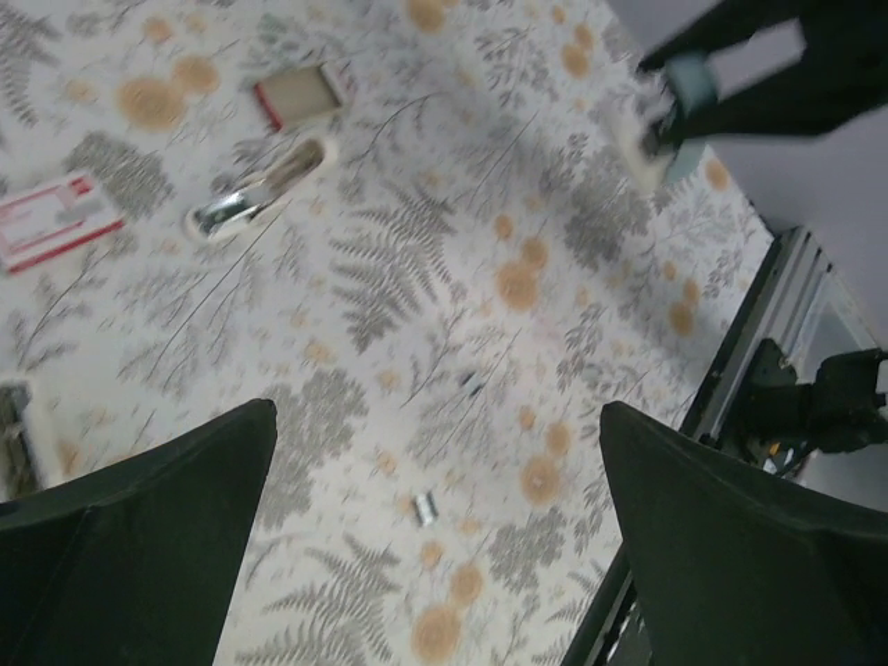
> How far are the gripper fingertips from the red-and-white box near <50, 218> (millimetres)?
299 mm
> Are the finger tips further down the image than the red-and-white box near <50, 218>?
yes
